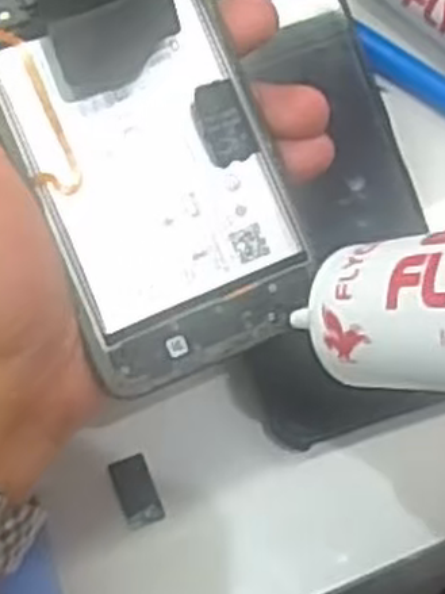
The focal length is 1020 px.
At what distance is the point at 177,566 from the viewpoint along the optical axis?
35.1 cm

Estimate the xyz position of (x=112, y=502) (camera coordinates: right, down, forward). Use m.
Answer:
(-0.038, 0.071, 0.355)

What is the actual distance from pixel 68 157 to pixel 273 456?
0.136m

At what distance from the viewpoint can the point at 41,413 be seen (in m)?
0.285

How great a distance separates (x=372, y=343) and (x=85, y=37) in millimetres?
117

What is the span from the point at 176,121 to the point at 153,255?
0.041 m

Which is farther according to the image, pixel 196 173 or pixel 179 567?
pixel 179 567

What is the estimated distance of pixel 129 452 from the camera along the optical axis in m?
0.360

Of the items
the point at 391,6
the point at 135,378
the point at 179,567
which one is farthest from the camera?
the point at 391,6

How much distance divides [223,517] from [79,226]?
0.124m

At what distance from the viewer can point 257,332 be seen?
1.000 feet

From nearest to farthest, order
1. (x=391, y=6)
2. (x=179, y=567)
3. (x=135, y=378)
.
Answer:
(x=135, y=378) < (x=179, y=567) < (x=391, y=6)

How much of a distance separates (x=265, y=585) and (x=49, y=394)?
0.116 m

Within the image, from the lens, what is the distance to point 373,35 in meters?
0.419

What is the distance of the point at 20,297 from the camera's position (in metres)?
0.267

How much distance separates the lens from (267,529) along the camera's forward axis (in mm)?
357

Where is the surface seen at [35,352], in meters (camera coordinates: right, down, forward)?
(-0.051, 0.015, 0.274)

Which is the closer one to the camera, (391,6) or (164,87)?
(164,87)

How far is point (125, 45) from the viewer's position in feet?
0.959

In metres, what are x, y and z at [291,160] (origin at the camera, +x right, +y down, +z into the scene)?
(0.021, -0.042, 0.314)

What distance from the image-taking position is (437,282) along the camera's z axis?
0.810 ft

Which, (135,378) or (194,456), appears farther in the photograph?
(194,456)

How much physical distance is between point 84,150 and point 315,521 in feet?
0.504
